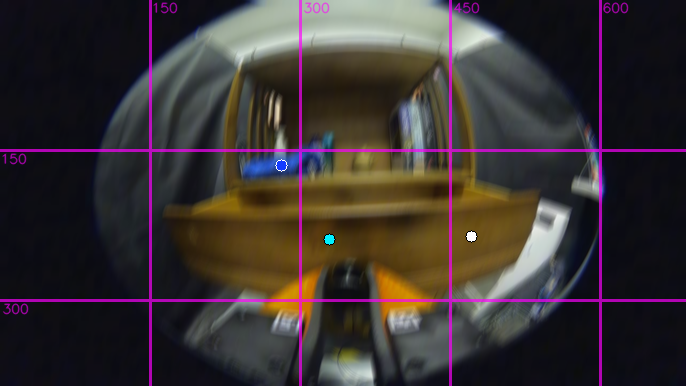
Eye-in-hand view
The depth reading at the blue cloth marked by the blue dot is 14.7 inches.
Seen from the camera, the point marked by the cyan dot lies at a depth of 6.0 inches.
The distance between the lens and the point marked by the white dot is 6.1 inches.
